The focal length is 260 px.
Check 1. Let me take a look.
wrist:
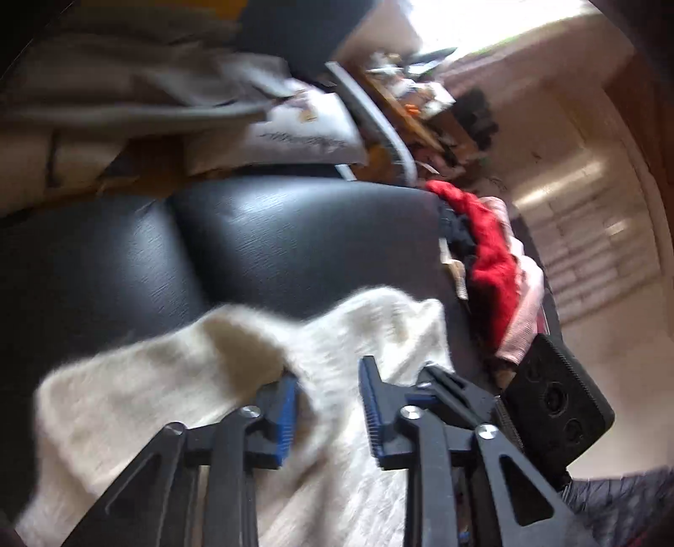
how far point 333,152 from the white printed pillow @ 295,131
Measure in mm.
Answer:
141 mm.
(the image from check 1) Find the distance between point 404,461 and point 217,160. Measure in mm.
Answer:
440 mm.
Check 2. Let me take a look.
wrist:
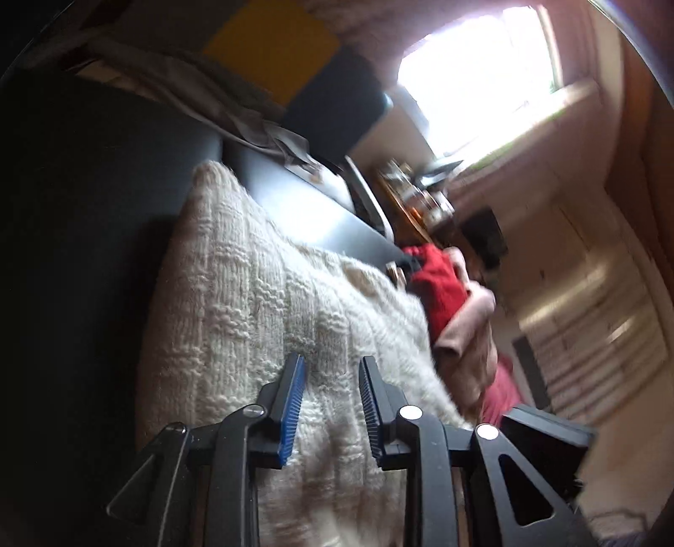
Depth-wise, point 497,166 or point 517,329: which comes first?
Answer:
Point 497,166.
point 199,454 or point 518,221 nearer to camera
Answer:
Point 199,454.
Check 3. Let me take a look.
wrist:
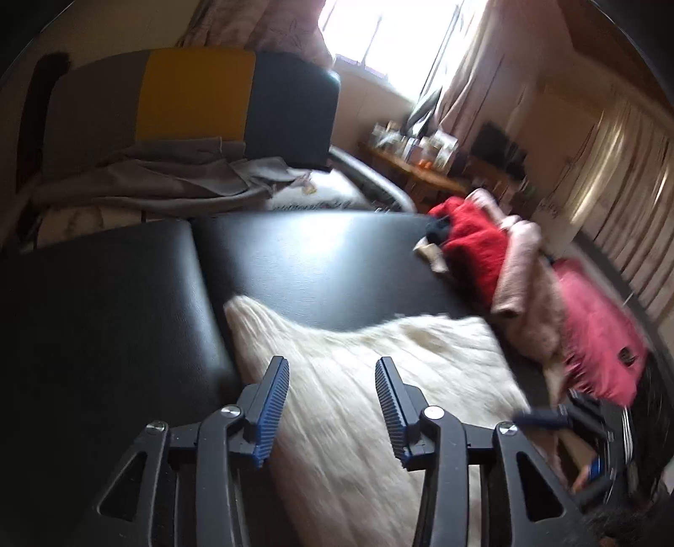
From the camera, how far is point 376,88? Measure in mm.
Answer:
1115 mm.
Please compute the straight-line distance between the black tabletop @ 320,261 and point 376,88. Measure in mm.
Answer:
1352 mm.
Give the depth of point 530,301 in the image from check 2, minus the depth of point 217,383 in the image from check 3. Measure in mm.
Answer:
2176 mm.
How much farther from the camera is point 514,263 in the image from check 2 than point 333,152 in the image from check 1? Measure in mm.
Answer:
1904 mm.
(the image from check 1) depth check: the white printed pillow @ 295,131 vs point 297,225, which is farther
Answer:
The white printed pillow @ 295,131.
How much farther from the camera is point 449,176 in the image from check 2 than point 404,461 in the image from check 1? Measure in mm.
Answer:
1427 mm.
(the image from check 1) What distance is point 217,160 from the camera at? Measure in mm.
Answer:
351 mm.
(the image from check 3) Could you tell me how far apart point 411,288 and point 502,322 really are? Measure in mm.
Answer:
181 mm.
